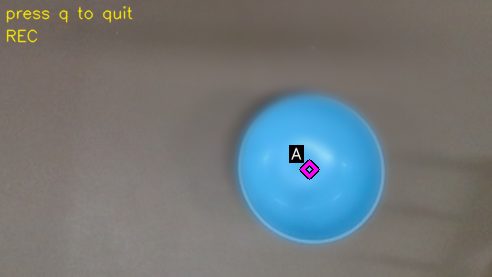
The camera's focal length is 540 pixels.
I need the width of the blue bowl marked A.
About 13.6 centimeters
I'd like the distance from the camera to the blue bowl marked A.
About 53.3 centimeters
